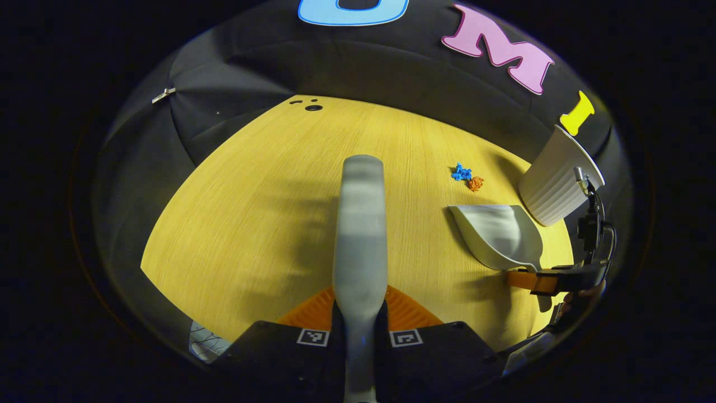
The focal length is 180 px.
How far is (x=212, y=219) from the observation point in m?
0.213

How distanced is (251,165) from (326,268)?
252mm

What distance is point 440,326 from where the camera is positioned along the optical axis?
6.6cm

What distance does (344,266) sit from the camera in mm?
110

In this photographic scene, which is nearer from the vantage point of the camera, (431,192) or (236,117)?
(431,192)

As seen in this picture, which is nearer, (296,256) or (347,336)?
(347,336)

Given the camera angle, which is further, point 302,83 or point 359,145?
point 302,83

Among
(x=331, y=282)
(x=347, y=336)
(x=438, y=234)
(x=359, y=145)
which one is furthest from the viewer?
(x=359, y=145)

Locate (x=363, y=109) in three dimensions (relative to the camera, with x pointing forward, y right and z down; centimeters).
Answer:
(47.8, 1.9, -32.8)

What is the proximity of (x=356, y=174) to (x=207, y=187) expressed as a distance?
0.297 meters

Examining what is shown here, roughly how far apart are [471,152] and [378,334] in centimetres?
53.4

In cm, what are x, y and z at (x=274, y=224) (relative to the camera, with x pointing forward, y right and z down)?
(22.8, -11.5, 3.2)

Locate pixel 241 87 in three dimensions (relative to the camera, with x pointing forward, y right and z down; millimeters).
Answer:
(401, -415, -477)

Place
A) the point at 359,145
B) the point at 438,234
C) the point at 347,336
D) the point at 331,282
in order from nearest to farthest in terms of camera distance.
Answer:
the point at 347,336 < the point at 331,282 < the point at 438,234 < the point at 359,145

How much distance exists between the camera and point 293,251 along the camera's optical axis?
20.9cm

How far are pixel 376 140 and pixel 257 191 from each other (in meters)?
0.276

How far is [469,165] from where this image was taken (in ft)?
1.237

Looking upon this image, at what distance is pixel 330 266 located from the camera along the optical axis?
204 millimetres

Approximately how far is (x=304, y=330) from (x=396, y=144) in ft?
1.330

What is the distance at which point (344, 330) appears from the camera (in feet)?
0.277

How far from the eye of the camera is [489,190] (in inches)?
13.13

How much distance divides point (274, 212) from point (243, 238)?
2.50 inches

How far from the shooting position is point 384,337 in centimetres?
6.8
